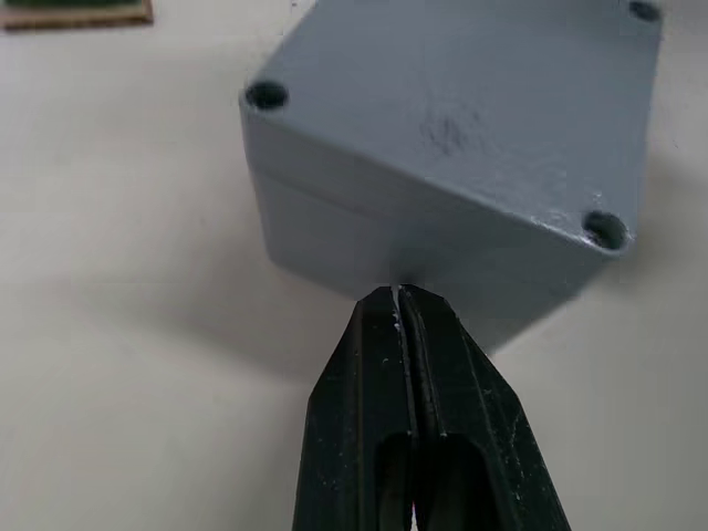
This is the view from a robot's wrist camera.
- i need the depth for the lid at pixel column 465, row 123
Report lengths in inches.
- roughly 3.0 inches
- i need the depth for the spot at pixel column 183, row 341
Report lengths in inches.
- roughly 4.4 inches
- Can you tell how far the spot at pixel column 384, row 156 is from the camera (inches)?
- roughly 2.8 inches
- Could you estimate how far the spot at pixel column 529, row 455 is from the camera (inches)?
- roughly 2.2 inches
